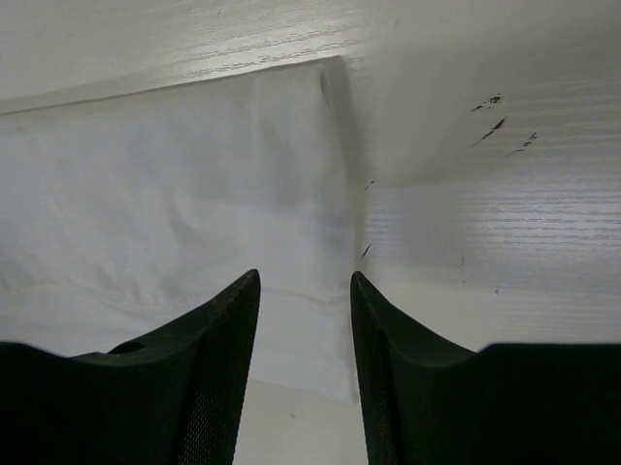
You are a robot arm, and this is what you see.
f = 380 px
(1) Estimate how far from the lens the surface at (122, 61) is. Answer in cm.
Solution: 18 cm
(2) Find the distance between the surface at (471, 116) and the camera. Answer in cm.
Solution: 15 cm
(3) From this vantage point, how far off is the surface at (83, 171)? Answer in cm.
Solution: 21 cm
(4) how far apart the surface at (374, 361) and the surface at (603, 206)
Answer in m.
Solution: 0.13 m
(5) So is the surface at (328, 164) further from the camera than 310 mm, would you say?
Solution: no
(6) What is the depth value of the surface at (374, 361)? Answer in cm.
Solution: 8 cm
